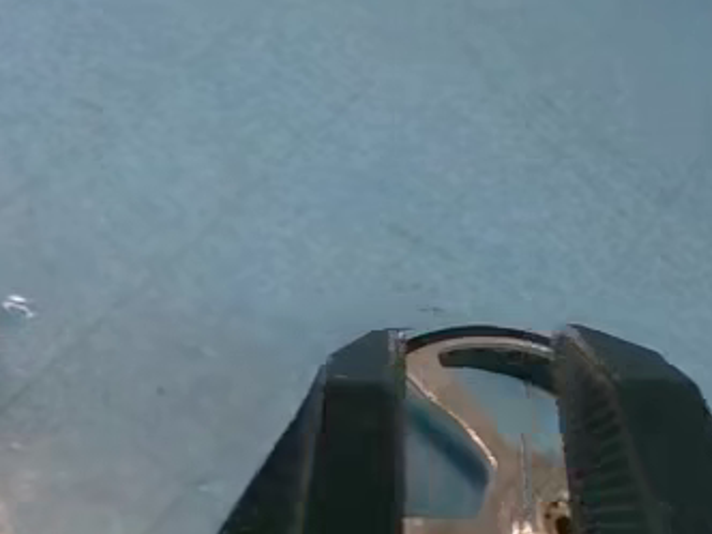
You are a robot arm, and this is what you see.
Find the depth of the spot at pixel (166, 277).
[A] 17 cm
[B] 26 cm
A
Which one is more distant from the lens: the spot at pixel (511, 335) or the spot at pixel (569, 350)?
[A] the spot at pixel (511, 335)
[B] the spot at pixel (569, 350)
A
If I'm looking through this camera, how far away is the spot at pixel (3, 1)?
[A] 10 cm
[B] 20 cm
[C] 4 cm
B
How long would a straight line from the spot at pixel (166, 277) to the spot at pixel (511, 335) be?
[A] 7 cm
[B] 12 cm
A
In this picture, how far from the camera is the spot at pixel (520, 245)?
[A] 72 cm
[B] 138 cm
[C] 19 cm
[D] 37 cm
C
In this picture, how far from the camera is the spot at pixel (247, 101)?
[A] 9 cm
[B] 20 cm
B
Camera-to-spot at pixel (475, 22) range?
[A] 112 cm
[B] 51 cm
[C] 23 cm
C
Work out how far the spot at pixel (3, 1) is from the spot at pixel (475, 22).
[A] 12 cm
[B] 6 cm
A
